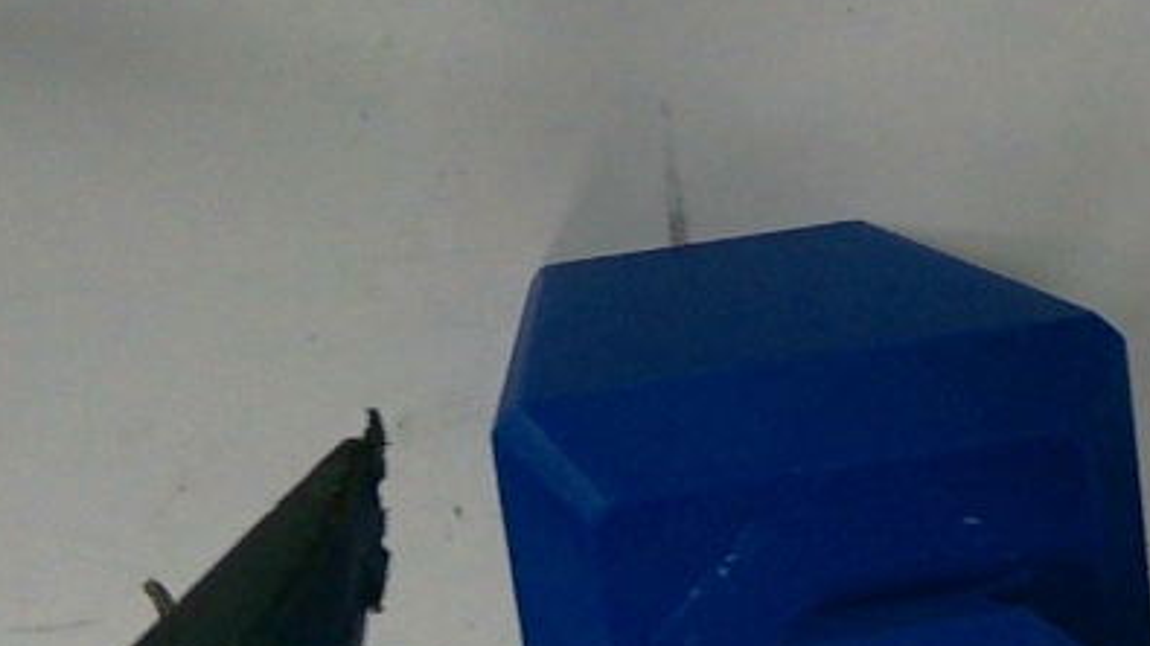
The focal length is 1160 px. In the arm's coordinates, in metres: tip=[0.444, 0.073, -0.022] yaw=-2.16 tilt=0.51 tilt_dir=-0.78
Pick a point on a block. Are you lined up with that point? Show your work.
Block: at (828, 557)
Where the gripper would land: (730, 448)
Gap right in the picture ≈ -0.001 m
Gap up in the picture ≈ 0.001 m
Picture right, in the arm's axes = (cos(yaw), sin(yaw)) = (cos(-2.16), sin(-2.16)) = (-0.556, -0.831)
Picture up, in the arm's axes = (-sin(yaw), cos(yaw)) = (0.831, -0.556)
Move = gap right * picture right + gap up * picture up = -0.001 * (-0.556, -0.831) + 0.001 * (0.831, -0.556) = (0.001, 0.000) m
Goal = tip + move = (0.444, 0.073) + (0.001, 0.000) = (0.445, 0.073) m
Length of the move = sqrt(0.001^2 + 0.000^2) = 0.001 m
Lined up (within 0.02 m)? 0.001 < 0.02, so yes
